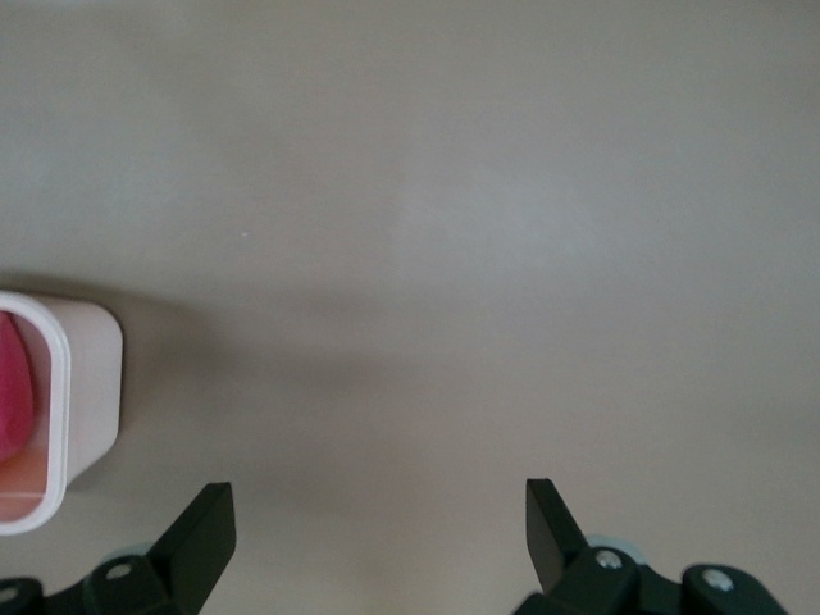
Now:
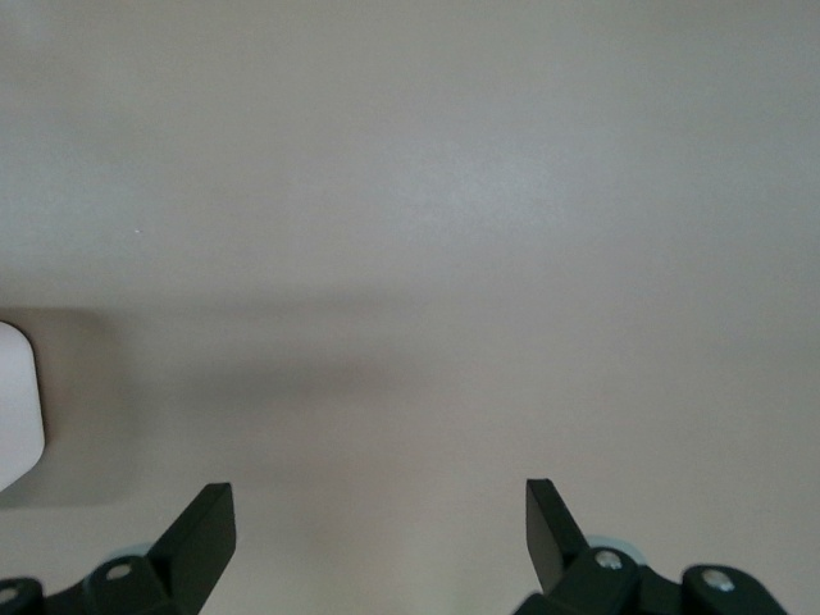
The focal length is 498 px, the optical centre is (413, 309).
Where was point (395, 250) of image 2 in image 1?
[498, 286]
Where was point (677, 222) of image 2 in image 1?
[788, 295]
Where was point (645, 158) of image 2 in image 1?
[764, 227]
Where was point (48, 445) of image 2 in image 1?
[122, 432]
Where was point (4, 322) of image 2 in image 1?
[102, 307]
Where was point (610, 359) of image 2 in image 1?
[698, 425]
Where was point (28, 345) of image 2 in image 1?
[120, 333]
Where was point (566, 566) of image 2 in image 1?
on the gripper
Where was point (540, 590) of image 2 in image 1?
on the gripper
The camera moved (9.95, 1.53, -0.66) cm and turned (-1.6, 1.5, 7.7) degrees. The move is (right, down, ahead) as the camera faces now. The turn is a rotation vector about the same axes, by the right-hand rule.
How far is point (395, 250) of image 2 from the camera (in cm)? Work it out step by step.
Same point in image 1: (498, 286)
Lens distortion: small
With the camera's turn undone = (498, 286) rotated by (1.6, -1.5, -7.7) degrees = (480, 262)
Disparity in x = 480 - 395 = 85 px
Pixels from centre = 480 - 413 = 67 px
Depth = (focal length * move right - pixels from centre * move ahead) / disparity = (498 * 9.95 - 67 * (-0.66)) / 85 = (4955.1 - (-44.22)) / 85 = 4999.32 / 85 = 58.8 cm
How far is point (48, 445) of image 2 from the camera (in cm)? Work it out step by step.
Same point in image 1: (122, 432)
Lens distortion: small
With the camera's turn undone = (122, 432) rotated by (1.6, -1.5, -7.7) degrees = (125, 458)
Disparity in x = 125 - 48 = 77 px
Pixels from centre = 125 - 413 = -288 px
Depth = (focal length * move right - pixels from centre * move ahead) / disparity = (498 * 9.95 - (-288) * (-0.66)) / 77 = (4955.1 - 190.08) / 77 = 4765.02 / 77 = 61.9 cm
